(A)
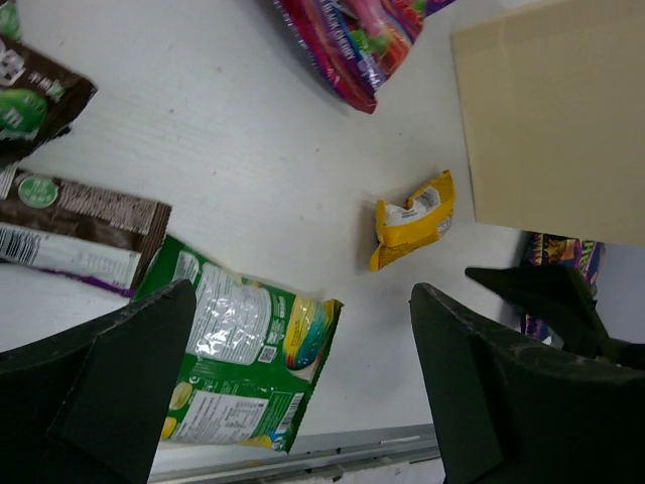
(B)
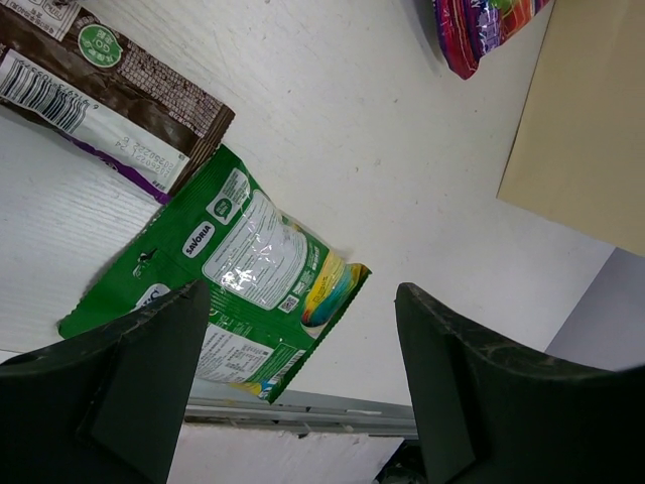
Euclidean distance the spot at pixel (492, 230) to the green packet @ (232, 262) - 12.8 inches
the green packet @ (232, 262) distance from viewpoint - 8.7 inches
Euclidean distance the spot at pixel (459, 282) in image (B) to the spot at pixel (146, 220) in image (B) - 13.6 inches
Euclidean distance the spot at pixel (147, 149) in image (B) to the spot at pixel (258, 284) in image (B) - 3.8 inches
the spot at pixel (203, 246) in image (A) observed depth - 10.8 inches
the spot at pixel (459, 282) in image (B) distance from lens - 17.5 inches
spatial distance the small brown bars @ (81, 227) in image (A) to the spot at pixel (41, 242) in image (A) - 0.8 inches
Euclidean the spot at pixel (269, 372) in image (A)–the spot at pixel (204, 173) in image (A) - 5.8 inches
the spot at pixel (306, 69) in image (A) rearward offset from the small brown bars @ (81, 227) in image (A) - 3.3 inches
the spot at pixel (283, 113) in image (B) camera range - 9.3 inches
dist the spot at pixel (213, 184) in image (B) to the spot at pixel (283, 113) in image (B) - 2.4 inches
